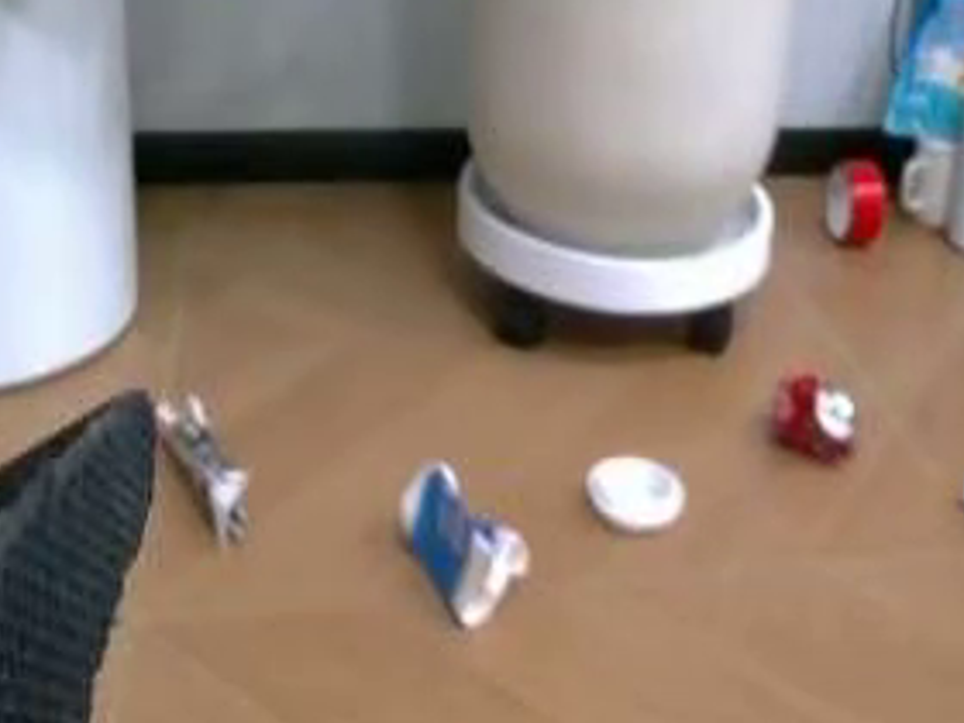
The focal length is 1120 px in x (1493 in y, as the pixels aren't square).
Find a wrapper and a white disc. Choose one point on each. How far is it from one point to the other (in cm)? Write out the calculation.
Wrapper: at (463, 545), depth ~ 94.7 cm
White disc: at (631, 487), depth ~ 108.1 cm
Gap in the image plane ~ 16.1 cm
Depth gap = 108.1 - 94.7 = 13.4 cm
Straight-line distance = sqrt(gap in the image plane**2 + depth gap**2) = sqrt(16.1**2 + 13.4**2) = 20.9 cm
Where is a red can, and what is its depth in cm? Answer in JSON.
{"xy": [810, 414], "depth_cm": 114.3}
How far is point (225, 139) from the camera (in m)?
1.61
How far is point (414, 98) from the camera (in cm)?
165.0
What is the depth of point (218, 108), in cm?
159.8
